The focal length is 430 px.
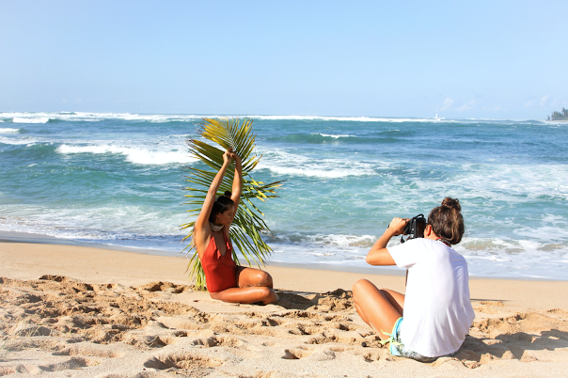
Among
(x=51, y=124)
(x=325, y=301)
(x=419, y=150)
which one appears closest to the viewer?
(x=325, y=301)

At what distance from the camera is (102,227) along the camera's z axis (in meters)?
7.77

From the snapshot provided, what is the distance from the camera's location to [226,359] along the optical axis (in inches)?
95.6

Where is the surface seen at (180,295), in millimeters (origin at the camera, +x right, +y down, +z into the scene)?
(-957, 983, 3985)

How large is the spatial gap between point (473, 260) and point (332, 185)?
604 cm

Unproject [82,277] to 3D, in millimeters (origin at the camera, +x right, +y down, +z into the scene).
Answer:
(-2085, 919, 4486)

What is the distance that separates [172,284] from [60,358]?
207 centimetres

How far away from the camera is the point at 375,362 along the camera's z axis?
8.24ft

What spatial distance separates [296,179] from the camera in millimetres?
13041

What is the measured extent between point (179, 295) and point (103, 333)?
4.15 feet

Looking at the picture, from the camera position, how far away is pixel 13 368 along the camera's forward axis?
2061mm

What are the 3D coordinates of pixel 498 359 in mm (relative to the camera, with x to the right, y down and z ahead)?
(1302, 1034, 2590)

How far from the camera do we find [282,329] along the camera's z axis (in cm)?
313

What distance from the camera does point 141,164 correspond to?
1621cm

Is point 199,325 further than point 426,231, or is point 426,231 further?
point 199,325

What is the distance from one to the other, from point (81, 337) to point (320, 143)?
24842 millimetres

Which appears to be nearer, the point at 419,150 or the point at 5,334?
the point at 5,334

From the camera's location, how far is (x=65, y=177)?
12598 mm

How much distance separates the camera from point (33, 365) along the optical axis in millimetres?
2115

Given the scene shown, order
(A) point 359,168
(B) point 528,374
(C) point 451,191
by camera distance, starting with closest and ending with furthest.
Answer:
(B) point 528,374 → (C) point 451,191 → (A) point 359,168

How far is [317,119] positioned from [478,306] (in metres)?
57.6

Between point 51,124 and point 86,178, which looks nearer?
point 86,178

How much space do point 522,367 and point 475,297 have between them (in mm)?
2167
